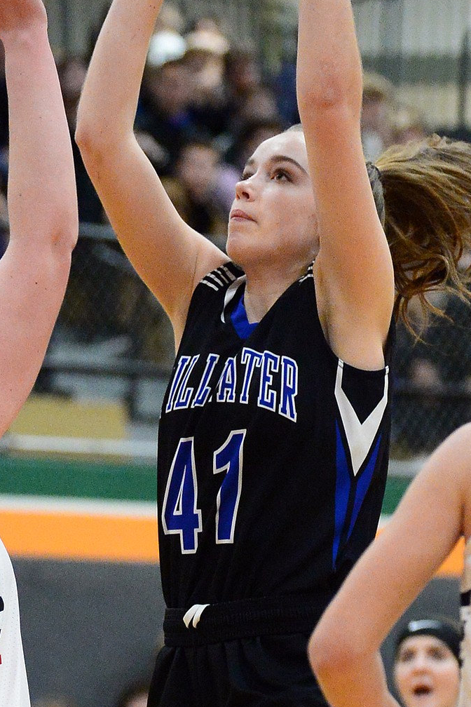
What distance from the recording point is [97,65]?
6.19m

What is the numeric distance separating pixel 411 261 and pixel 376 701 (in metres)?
2.19

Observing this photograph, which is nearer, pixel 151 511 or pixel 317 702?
pixel 317 702

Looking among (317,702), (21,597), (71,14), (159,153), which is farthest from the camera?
(71,14)

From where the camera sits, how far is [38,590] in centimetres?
1589

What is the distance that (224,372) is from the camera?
5729 mm

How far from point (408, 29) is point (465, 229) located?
22733 mm

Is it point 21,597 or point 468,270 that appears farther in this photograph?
point 21,597

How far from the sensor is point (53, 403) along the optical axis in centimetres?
1745

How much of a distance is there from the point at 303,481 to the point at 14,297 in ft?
2.28

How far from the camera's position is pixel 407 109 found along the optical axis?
25.7 metres

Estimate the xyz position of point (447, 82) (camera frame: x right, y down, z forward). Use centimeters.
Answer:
(195, -249, 2841)

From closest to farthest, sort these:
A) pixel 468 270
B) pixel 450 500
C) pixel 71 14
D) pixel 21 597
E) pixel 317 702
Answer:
pixel 450 500, pixel 317 702, pixel 468 270, pixel 21 597, pixel 71 14

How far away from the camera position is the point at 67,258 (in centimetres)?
538

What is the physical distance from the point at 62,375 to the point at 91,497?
3.79 feet

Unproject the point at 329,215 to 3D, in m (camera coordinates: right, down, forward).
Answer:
(0.17, -0.24, 5.45)

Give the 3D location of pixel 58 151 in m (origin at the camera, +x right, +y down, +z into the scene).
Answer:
(-0.31, -0.36, 5.43)

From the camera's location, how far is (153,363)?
16.9 m

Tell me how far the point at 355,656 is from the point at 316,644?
0.07 metres

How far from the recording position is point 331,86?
5.40 metres

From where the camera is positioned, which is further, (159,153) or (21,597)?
(159,153)

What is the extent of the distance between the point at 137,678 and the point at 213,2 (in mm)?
15229

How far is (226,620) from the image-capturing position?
550 cm
